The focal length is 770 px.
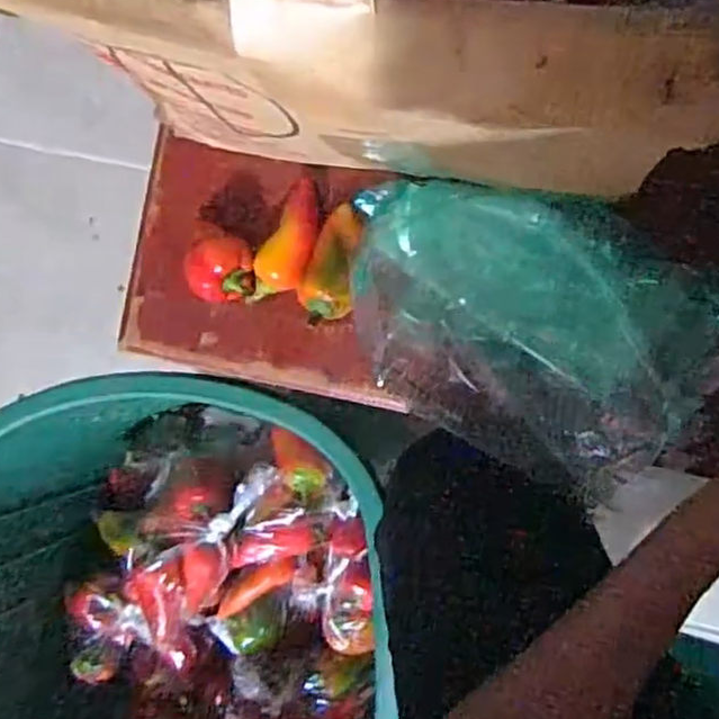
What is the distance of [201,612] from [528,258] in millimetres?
420

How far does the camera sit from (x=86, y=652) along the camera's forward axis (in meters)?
0.682

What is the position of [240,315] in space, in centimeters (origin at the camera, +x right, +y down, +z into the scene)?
(-7.7, -2.9, 52.0)

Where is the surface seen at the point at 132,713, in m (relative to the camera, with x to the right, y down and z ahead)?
(-0.195, 0.308, 0.687)

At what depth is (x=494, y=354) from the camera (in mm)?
464

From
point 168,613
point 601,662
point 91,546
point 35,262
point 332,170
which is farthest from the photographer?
point 35,262

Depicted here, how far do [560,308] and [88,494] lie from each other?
1.464 ft

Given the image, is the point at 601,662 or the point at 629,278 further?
the point at 629,278

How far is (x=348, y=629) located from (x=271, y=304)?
0.305 meters

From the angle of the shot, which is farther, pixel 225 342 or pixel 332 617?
pixel 332 617

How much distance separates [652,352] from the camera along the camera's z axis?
445 millimetres

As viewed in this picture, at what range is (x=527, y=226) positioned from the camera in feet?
1.499

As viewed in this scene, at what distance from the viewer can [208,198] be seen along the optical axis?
0.524 metres

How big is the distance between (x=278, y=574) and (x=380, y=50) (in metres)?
0.503

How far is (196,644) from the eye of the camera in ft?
2.396

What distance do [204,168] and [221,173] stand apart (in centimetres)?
1.1

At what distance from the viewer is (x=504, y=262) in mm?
459

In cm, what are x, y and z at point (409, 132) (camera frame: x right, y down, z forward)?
(2.2, -9.9, 33.4)

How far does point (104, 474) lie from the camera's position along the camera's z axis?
69.5 cm

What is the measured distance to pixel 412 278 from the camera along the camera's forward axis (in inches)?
18.30

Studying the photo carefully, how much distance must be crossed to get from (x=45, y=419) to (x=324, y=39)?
44.6 cm

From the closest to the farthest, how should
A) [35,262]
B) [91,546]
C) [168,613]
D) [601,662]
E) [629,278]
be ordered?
[601,662], [629,278], [168,613], [91,546], [35,262]

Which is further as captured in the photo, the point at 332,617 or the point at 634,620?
the point at 332,617
